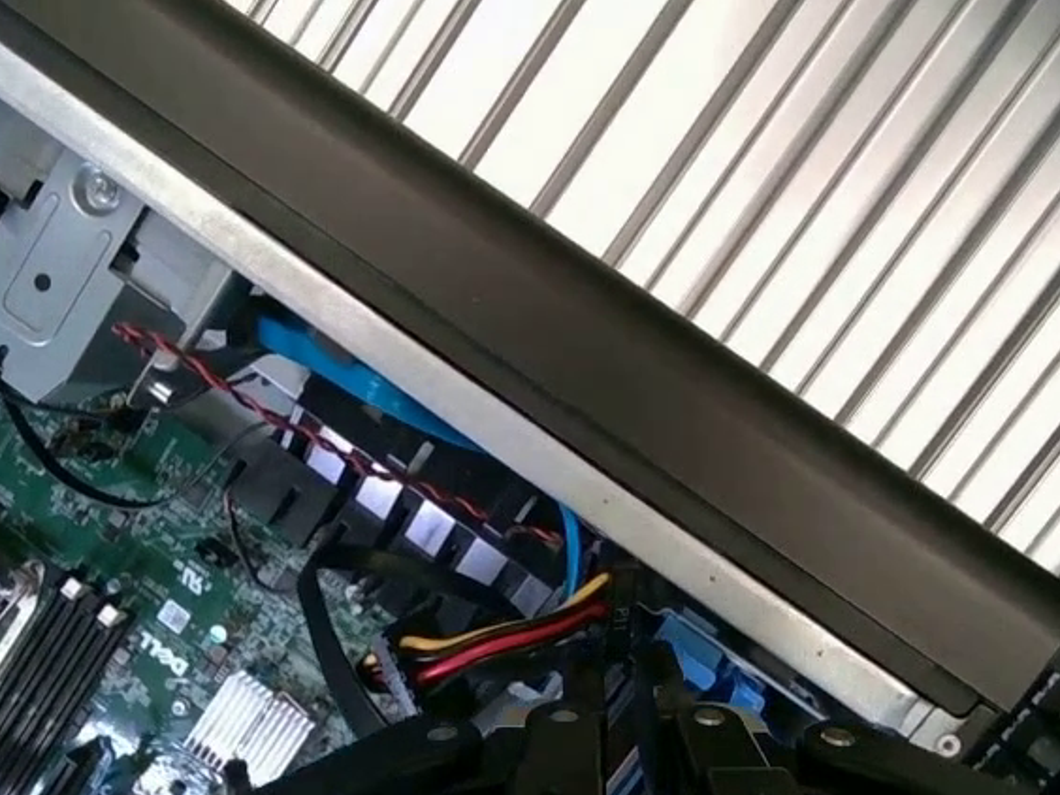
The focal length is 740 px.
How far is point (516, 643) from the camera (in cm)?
14.8
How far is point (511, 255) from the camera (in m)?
0.161
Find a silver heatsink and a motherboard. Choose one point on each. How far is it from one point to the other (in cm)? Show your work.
Silver heatsink: at (255, 724), depth ≈ 32.9 cm
Motherboard: at (209, 684), depth ≈ 33.9 cm
Offset in the image plane ≈ 2.9 cm
Depth offset = 33.9 − 32.9 = 1.0 cm
Distance = √(offset in the image plane² + depth offset²) = √(2.9² + 1.0²) = 3.1 cm
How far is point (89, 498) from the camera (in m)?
0.339
